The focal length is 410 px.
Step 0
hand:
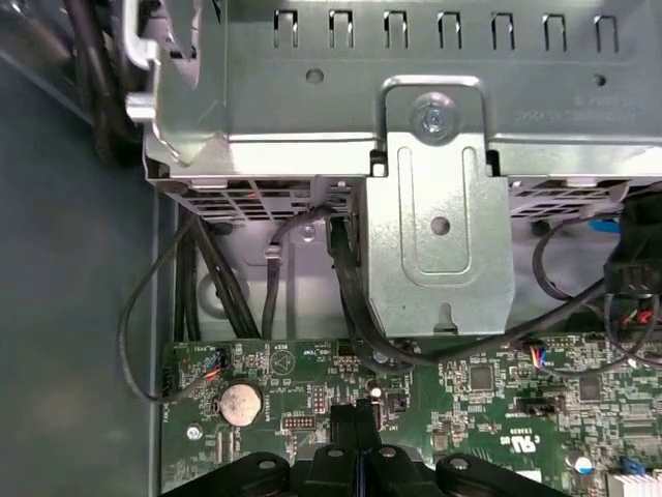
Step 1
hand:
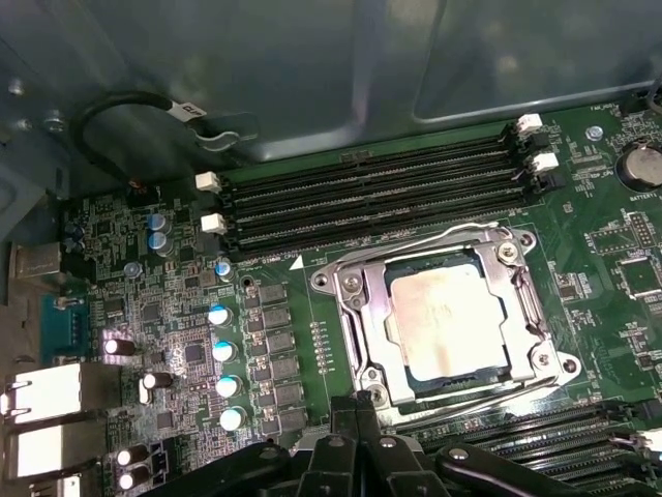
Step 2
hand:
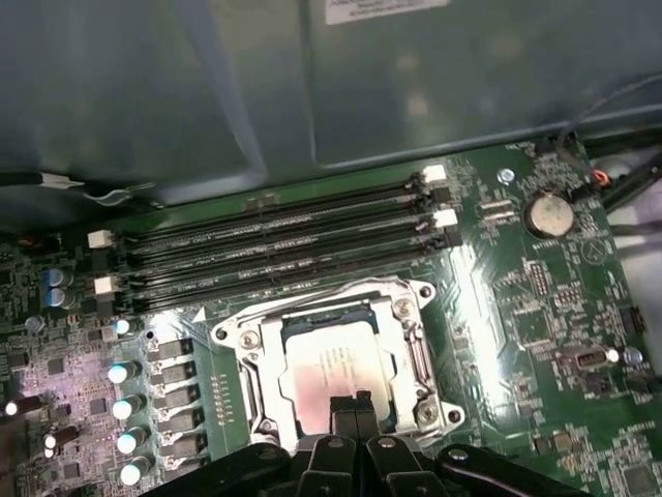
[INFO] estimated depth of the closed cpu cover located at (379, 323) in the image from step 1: 0.169 m.
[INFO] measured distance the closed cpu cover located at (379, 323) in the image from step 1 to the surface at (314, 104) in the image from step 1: 0.095 m.
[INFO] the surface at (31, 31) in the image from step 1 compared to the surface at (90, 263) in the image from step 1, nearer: The surface at (31, 31) in the image from step 1.
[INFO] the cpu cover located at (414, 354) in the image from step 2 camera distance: 0.180 m.
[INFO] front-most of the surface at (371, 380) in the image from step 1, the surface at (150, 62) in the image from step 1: The surface at (150, 62) in the image from step 1.
